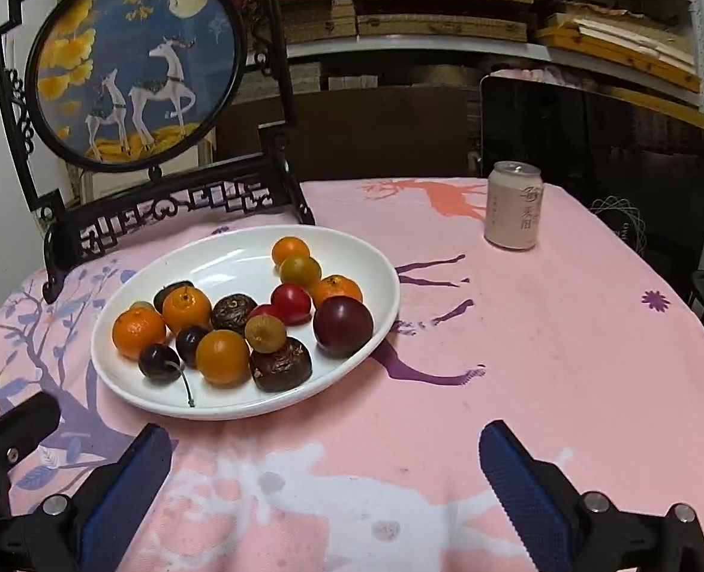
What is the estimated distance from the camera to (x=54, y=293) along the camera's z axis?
1.247 ft

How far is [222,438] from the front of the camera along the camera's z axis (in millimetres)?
203

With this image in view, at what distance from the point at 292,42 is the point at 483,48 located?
59.0 centimetres

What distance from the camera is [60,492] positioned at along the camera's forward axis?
0.156m

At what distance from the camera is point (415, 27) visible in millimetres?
908

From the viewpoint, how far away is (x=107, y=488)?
59 mm

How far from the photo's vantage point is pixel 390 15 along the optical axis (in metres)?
0.896

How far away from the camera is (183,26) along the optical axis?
1.154 ft

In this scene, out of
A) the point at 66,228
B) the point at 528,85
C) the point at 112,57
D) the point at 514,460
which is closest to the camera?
the point at 514,460

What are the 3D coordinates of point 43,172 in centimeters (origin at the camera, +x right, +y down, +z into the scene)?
(-117.7, -48.2, 100.9)

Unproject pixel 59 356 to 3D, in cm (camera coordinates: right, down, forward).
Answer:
(-28.9, 6.3, 27.6)

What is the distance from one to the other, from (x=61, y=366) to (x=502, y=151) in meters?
1.127

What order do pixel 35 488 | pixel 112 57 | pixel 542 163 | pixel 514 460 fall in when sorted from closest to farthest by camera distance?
pixel 514 460, pixel 35 488, pixel 112 57, pixel 542 163

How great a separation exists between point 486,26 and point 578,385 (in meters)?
1.117

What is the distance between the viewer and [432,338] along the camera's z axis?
0.272 m

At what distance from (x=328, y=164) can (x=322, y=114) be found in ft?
0.546

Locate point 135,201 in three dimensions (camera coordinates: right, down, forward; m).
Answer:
(-0.293, -0.123, 0.436)

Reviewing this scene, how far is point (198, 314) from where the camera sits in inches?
10.40

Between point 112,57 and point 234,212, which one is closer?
point 112,57

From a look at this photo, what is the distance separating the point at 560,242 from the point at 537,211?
0.209 feet

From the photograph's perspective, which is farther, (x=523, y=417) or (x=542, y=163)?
(x=542, y=163)

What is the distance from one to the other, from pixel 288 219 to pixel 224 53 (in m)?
0.252

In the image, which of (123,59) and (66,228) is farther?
(66,228)
